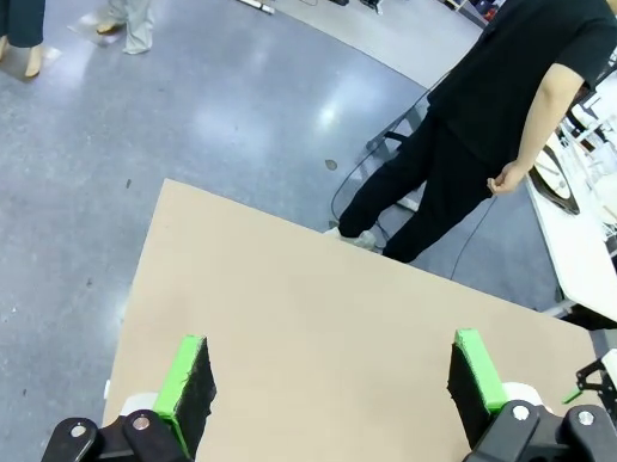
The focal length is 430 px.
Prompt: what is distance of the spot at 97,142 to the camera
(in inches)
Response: Roughly 60.5 inches.

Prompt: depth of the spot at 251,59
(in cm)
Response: The camera is 236.6 centimetres from the spot at 251,59.

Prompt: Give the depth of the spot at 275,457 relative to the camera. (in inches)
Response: Roughly 18.7 inches.

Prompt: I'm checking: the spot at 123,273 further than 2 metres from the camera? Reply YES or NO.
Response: NO.

